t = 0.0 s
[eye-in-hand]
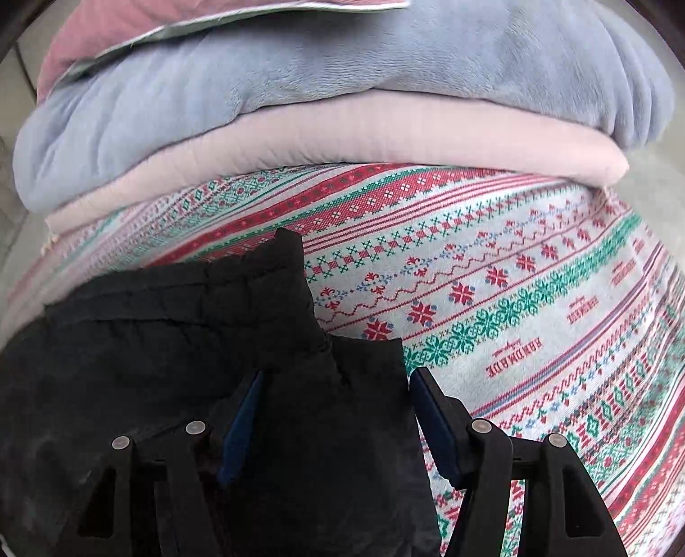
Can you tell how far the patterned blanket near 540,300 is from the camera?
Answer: 0.178 m.
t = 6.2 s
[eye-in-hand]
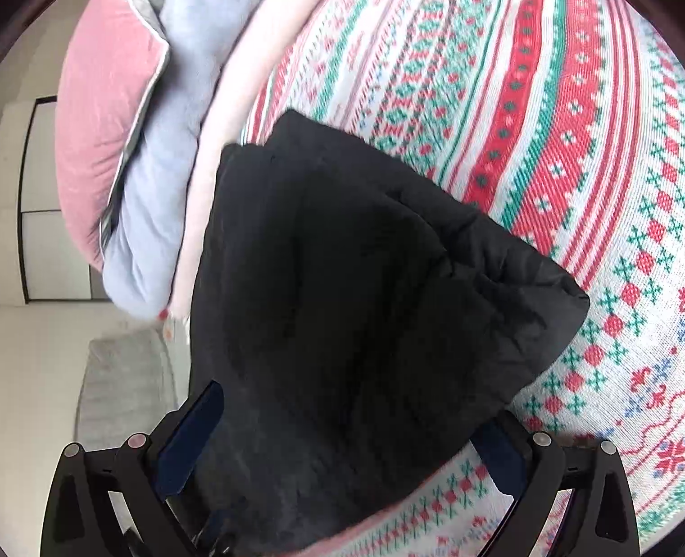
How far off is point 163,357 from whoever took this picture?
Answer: 1.394 m.
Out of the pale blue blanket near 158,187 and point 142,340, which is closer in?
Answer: The pale blue blanket near 158,187.
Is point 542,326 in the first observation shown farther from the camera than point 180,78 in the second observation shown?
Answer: No.
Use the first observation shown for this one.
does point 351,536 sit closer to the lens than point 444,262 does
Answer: Yes.
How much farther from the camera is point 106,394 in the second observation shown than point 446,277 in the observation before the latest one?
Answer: 0.807 m.
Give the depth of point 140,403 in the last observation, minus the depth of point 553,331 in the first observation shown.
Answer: 0.898 m.
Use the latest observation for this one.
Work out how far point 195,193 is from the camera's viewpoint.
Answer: 0.371 m.
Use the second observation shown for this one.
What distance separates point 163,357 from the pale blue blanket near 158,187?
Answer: 1.459 m.
